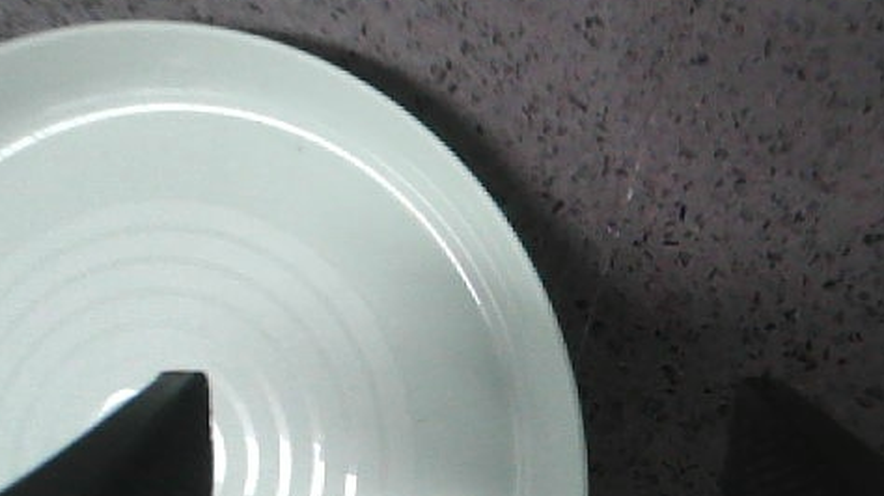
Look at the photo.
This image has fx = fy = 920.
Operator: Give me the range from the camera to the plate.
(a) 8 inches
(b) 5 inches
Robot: a
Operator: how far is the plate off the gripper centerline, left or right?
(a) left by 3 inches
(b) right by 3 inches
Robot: a
